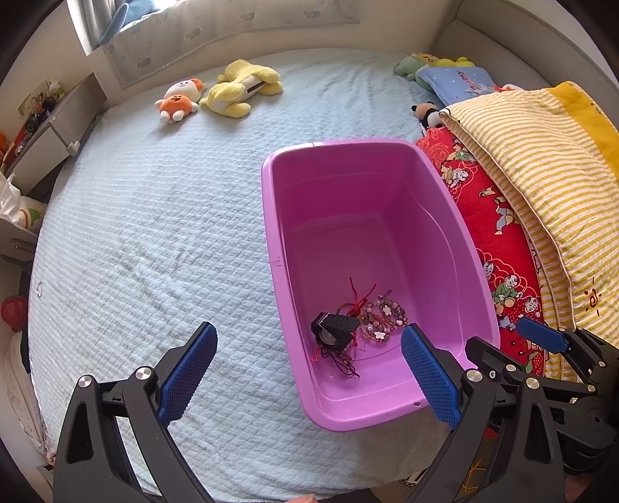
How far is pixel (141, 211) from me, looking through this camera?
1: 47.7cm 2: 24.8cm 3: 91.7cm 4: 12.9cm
1

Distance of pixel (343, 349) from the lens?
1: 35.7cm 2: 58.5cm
1

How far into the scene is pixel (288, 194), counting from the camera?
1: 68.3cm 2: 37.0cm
2

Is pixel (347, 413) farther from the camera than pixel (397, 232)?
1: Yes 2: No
2

